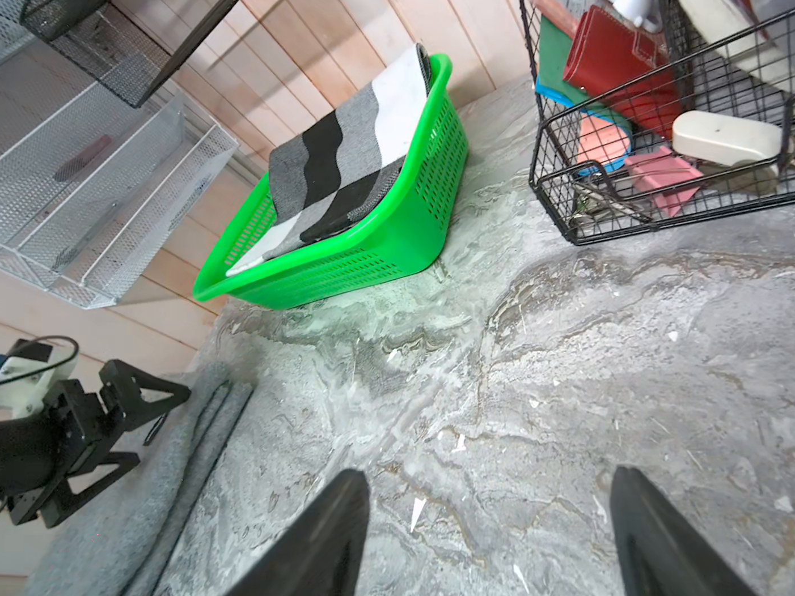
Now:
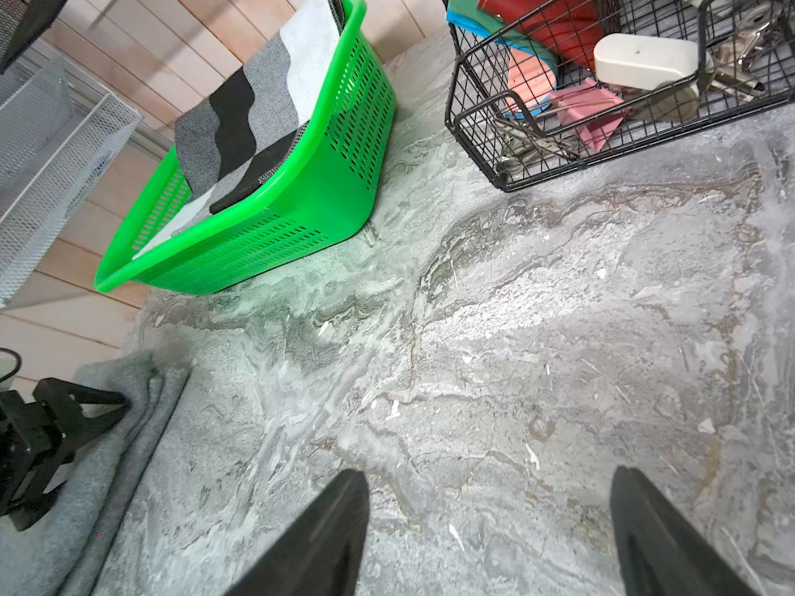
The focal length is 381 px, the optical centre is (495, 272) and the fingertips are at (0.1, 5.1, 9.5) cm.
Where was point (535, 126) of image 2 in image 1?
[612, 191]
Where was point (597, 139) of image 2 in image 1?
[672, 205]
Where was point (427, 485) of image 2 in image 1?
[492, 522]
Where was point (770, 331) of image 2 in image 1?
out of view
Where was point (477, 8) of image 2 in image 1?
[562, 81]
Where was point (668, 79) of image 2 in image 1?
[748, 158]
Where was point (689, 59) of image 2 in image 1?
[771, 142]
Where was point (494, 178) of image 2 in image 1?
[566, 232]
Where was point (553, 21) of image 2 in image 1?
[635, 96]
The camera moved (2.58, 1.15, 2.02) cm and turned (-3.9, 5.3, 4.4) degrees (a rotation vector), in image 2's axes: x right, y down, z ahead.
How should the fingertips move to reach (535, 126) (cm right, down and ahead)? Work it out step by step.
Match in image 1: (612, 191)
Lens distortion: small
Corrected for the turn = (612, 191) rotated by (3.9, -5.3, -4.4) degrees = (569, 158)
Disparity in x = 569 − 535 = 34 px
Pixels from centre = 569 − 495 = 74 px
Depth = (focal length × move right − pixels from centre × move ahead) ÷ disparity = (381 × 2.58 − 74 × 2.02) ÷ 34 = (982.98 − 149.48) ÷ 34 = 833.5 ÷ 34 = 24.5 cm
Right of the camera ≈ 2.6 cm
Down from the camera ≈ -8.7 cm
Offset = (right, down, depth) − fingertips = (2.6, -8.7, 24.5) − (0.1, 5.1, 9.5) = (2.5, -13.8, 15.0) cm
Would the fingertips close on that exact spot? no
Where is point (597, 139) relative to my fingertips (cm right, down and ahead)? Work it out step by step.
Match in image 1: (672, 205)
Lens distortion: small, but non-square pixels can throw off triangulation
Estimated depth ≈ 24.1 cm
Right of the camera ≈ 6.5 cm
Down from the camera ≈ -7.8 cm
Offset = (right, down, depth) − fingertips = (6.5, -7.8, 24.1) − (0.1, 5.1, 9.5) = (6.4, -12.9, 14.6) cm
Would the fingertips close on that exact spot? no
